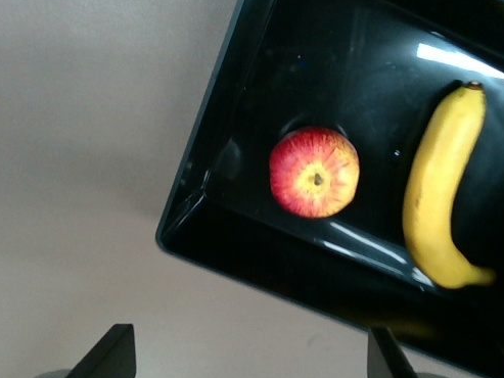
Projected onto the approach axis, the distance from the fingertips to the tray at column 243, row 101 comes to 20.1 cm.
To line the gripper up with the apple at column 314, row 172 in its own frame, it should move 3.9 cm right and 6.9 cm up.
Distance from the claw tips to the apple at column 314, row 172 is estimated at 16.3 cm.
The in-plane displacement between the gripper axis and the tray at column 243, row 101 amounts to 1.9 cm left and 13.1 cm up.
